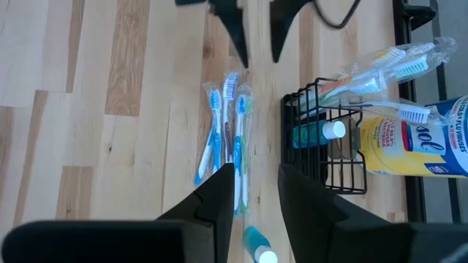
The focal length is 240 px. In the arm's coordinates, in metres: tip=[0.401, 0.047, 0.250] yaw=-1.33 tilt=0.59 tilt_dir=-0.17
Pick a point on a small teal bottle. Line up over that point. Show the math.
Small teal bottle: pixel (312, 134)
Where the gripper would land: (196, 174)
Offset right in the picture: about 0.157 m
Offset up in the picture: about 0.056 m
Picture right, in the arm's axes = (cos(yaw), sin(yaw)) = (cos(-1.33), sin(-1.33)) = (0.238, -0.971)
Picture up, in the arm's axes = (-sin(yaw), cos(yaw)) = (0.971, 0.238)
Move = offset right * picture right + offset up * picture up = 0.157 * (0.238, -0.971) + 0.056 * (0.971, 0.238) = (0.092, -0.139) m
Target = tip + move = (0.401, 0.047) + (0.092, -0.139) = (0.493, -0.092) m
Distance to move = sqrt(0.092^2 + (-0.139)^2) = 0.167 m
Lined up before the move (within 0.02 m)? 0.167 >= 0.02, so no
